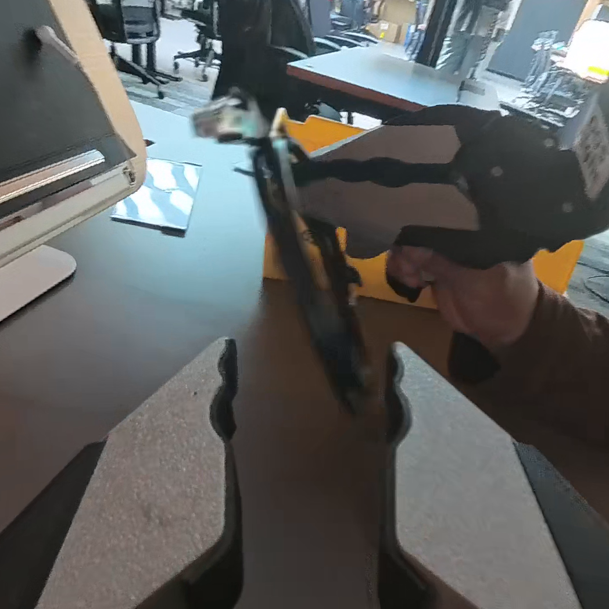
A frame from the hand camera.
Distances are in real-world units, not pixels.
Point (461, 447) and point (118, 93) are 39.7 cm apart.
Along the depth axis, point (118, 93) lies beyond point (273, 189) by 21.6 cm.
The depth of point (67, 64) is 34.7 cm.
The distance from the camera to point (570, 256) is 42.7 cm.
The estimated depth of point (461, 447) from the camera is 8.7 cm.
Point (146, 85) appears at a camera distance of 424.2 cm.
